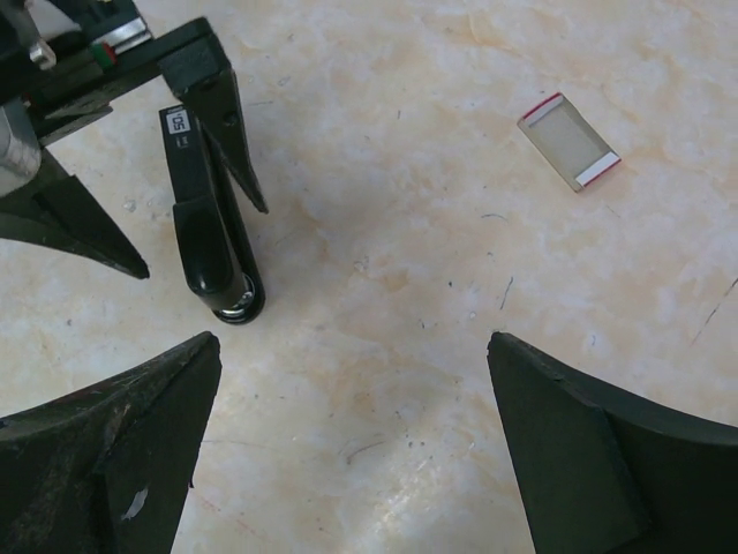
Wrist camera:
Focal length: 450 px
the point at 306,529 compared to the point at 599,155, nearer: the point at 306,529
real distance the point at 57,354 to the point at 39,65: 0.22 m
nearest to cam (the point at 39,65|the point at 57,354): the point at 39,65
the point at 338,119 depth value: 0.33 m
